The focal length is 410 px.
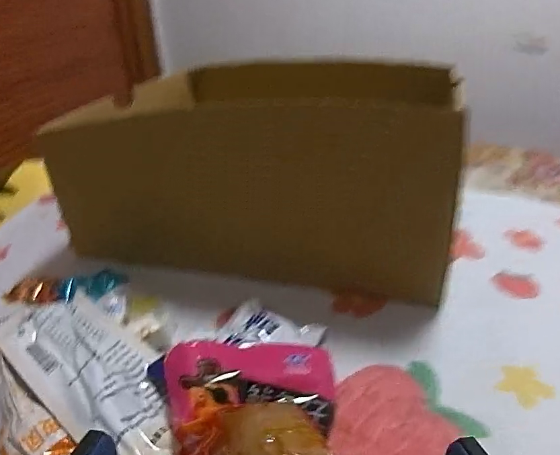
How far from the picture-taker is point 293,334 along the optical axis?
214mm

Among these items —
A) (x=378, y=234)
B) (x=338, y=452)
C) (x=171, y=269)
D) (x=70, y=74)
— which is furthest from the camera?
(x=70, y=74)

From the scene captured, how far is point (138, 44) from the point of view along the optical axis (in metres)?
1.223

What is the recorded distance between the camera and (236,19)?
2.011 metres

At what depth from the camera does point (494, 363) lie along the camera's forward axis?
0.194 m

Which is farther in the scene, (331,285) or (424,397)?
(331,285)

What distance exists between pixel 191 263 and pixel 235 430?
0.169 metres

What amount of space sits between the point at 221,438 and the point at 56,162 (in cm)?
25.0

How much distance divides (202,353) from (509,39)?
82.48 inches

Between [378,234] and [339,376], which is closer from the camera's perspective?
[339,376]

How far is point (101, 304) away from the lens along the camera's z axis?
0.241 meters

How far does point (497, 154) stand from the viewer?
1.204 meters

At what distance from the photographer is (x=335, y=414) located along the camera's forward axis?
178 mm

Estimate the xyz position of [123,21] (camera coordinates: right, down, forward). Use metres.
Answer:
(-0.488, -0.691, 1.154)

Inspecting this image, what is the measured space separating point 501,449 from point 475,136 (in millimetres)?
2076

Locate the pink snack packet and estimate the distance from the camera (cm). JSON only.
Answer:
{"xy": [273, 452], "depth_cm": 12.5}

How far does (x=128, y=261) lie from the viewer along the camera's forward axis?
319 mm

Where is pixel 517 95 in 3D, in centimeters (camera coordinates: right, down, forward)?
(114.8, -71.9, 174.8)

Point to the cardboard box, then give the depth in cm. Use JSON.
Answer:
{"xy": [266, 190], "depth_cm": 23.9}
